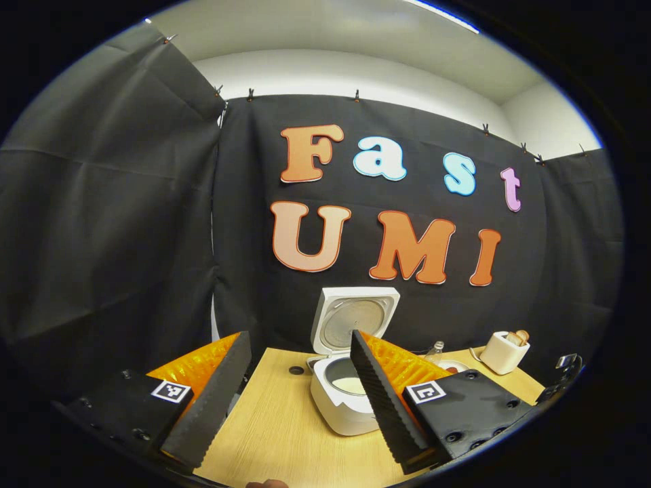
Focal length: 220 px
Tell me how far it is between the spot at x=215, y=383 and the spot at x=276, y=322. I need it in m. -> Approximately 0.955 meters.
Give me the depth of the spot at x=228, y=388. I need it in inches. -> About 3.3 inches.
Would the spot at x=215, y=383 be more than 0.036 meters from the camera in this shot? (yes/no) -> Yes.
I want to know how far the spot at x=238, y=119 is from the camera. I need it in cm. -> Its depth is about 87.4 centimeters.
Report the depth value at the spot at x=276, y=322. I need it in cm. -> Looks like 94.4 centimeters.
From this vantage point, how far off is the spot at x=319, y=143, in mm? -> About 865 millimeters.
